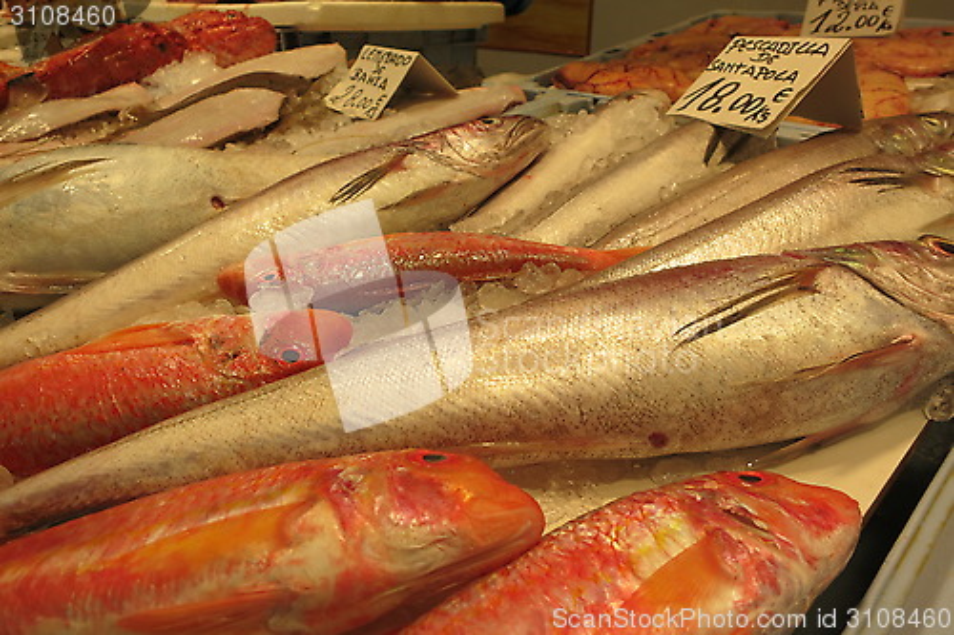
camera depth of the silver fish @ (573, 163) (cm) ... 59.0
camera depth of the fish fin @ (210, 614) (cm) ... 29.0
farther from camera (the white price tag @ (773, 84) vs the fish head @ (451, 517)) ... white price tag
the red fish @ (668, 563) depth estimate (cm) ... 30.4
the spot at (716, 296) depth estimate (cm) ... 37.7
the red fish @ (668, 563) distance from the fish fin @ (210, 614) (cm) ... 14.1
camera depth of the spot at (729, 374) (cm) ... 36.6
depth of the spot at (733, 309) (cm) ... 37.3
